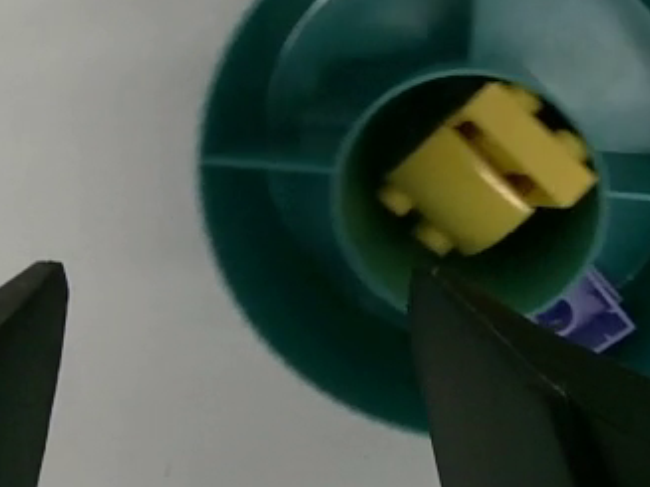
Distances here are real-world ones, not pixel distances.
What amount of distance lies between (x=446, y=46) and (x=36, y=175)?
183 mm

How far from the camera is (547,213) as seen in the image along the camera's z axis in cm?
21.4

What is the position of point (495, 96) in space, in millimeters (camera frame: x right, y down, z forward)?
(38, -33, 178)

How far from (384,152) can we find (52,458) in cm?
24.4

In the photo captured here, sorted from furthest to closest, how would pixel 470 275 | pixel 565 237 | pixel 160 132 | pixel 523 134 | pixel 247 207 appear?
pixel 160 132 → pixel 247 207 → pixel 470 275 → pixel 565 237 → pixel 523 134

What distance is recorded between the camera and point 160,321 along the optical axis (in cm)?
33.8

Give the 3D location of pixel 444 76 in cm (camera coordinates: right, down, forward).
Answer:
(2.9, -4.1, 19.1)

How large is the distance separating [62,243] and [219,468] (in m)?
0.121

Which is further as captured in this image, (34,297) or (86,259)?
(86,259)

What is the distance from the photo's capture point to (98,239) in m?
0.333

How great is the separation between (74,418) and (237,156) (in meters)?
0.196

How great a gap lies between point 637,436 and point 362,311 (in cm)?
22.1

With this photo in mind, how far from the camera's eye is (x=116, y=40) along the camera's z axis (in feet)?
1.009

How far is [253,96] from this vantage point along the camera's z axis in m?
0.255

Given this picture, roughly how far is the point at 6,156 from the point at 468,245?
0.215 metres

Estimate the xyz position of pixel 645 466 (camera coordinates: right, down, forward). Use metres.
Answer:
(0.025, 0.017, 0.065)

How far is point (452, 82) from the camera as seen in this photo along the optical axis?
0.644 feet

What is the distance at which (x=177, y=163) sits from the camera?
31.8cm

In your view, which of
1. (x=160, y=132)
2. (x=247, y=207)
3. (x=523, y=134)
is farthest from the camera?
(x=160, y=132)

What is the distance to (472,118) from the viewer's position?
0.181m

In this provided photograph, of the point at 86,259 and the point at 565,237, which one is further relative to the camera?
the point at 86,259

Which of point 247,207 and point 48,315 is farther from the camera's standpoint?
point 247,207

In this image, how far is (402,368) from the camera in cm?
26.2
